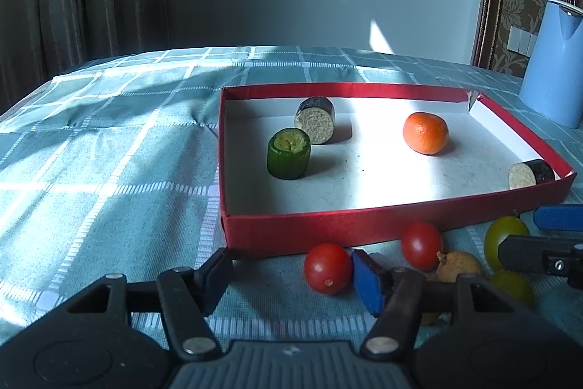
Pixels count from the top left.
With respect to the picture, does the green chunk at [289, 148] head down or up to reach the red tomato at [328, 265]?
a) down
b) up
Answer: a
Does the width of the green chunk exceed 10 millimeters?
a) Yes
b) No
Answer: a
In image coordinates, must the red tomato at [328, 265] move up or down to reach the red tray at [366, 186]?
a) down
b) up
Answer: b
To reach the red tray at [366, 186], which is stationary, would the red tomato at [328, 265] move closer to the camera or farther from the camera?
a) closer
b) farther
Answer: b
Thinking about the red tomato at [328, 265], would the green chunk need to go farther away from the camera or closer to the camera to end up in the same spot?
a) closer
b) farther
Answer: a
